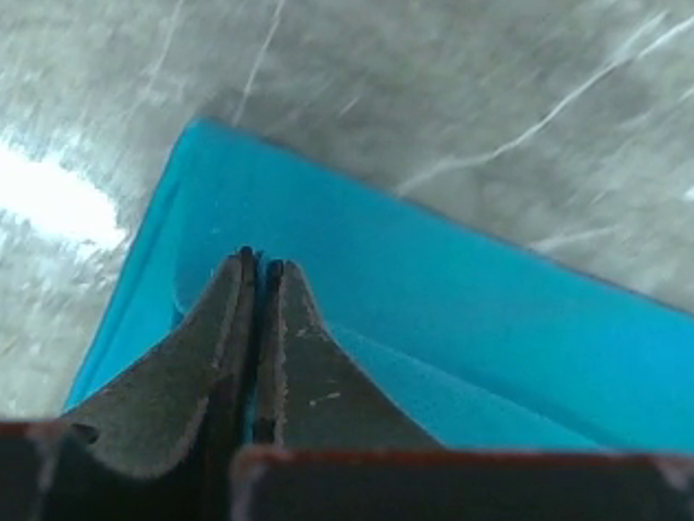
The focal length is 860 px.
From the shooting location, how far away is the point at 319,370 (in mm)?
97

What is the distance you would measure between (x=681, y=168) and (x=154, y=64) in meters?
0.142

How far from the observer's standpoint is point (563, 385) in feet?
0.811

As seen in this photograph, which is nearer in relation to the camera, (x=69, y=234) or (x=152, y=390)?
(x=152, y=390)

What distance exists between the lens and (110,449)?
0.072 meters

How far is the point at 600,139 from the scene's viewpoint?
0.748 ft

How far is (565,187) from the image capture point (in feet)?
0.758

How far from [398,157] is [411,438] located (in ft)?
0.481

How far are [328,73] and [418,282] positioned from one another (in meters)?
0.061

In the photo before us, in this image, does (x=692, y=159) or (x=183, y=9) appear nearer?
(x=183, y=9)

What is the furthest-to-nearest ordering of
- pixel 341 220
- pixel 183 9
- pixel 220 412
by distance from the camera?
pixel 341 220 → pixel 183 9 → pixel 220 412

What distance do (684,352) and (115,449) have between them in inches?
8.32

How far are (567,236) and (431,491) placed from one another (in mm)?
210

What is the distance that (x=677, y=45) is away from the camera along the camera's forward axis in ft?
0.729

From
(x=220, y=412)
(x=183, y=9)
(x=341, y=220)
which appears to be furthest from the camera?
(x=341, y=220)

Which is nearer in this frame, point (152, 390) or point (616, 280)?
point (152, 390)

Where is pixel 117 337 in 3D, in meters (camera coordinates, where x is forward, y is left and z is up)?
(0.226, 0.060, -0.020)

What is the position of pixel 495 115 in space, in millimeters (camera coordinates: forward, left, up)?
(221, -38, 38)

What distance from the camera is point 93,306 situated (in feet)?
0.733

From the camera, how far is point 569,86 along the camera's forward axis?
0.222 meters

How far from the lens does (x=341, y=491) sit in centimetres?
3.3

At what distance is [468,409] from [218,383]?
0.159 meters

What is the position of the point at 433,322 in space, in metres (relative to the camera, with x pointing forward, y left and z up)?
(0.237, -0.023, -0.016)
